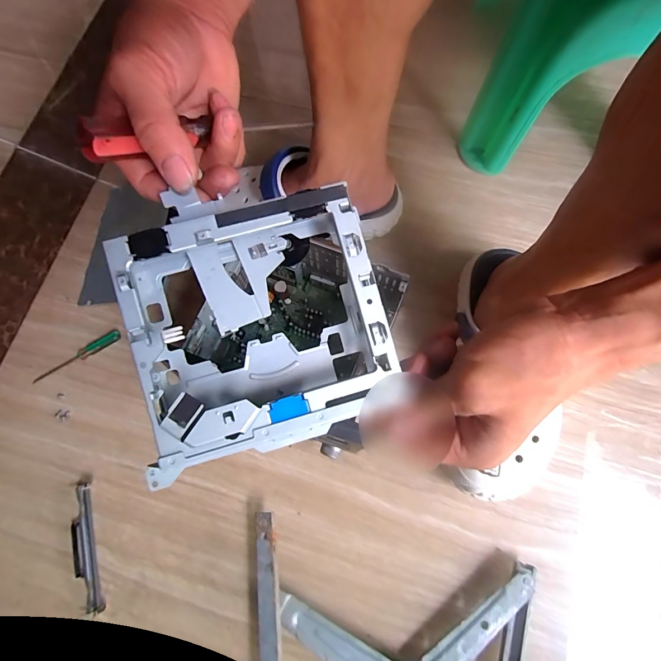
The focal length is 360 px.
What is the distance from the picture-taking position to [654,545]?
15.00 inches

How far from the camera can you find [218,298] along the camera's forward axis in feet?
0.684

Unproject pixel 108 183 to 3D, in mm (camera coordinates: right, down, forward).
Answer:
(-328, -218, 526)

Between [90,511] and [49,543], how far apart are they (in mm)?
54

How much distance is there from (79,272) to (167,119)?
1.289ft

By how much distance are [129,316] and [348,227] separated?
12.8 cm

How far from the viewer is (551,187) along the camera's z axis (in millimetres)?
494

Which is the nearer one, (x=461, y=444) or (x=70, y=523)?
(x=461, y=444)

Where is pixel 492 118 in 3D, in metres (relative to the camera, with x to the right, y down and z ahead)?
(0.212, -0.276, 0.464)

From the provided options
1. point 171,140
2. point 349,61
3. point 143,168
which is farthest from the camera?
point 349,61

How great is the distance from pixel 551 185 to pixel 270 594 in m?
0.608

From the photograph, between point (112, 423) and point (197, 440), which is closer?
point (197, 440)

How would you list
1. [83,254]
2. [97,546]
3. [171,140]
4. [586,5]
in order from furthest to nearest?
[83,254], [97,546], [586,5], [171,140]

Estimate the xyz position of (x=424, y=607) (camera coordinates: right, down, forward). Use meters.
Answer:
(0.098, 0.290, 0.372)

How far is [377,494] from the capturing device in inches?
15.78

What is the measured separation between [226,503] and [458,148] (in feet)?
1.832

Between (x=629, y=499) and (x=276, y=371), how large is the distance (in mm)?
451

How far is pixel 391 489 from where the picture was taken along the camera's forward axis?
0.402 meters

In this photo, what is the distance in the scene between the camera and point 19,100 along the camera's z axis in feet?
2.113

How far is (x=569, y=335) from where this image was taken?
17.5 cm

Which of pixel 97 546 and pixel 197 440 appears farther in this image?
pixel 97 546

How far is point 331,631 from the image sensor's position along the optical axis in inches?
13.85

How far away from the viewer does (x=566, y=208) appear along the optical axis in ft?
0.866
